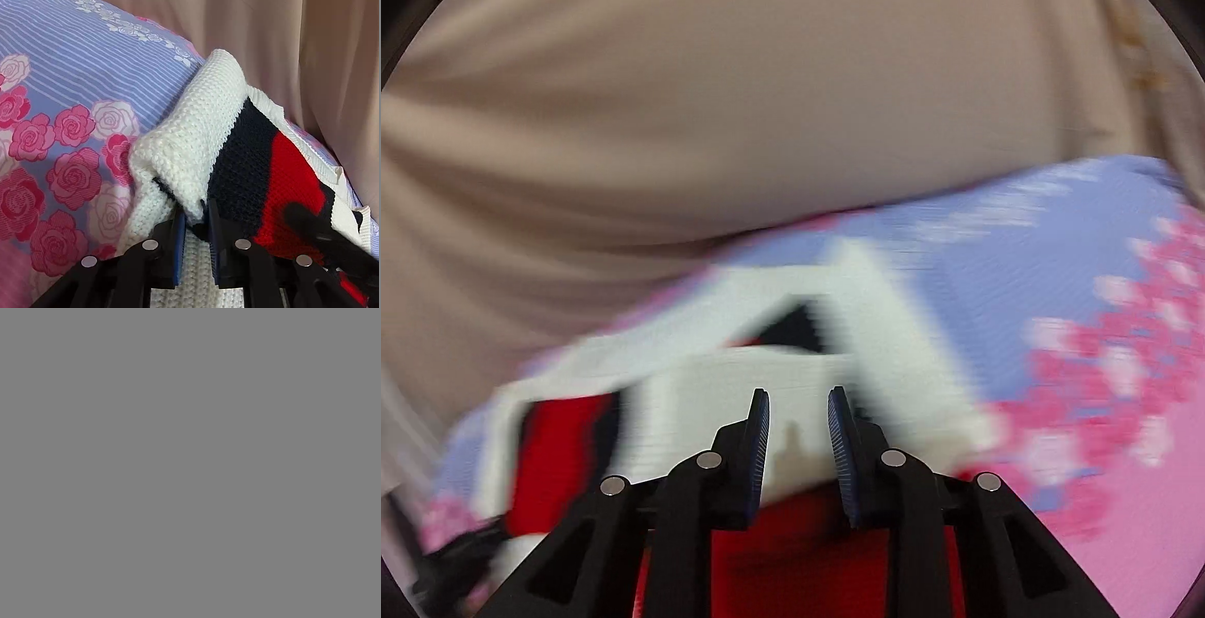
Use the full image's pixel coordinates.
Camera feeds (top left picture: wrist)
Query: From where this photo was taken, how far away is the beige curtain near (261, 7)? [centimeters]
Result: 24
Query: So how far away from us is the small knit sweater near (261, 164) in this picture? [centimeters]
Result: 14
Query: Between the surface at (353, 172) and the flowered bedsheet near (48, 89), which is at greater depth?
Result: surface at (353, 172)
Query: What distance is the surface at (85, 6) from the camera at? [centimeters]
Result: 17
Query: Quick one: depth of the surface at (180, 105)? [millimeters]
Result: 129
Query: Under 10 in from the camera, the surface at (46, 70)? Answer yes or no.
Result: Yes
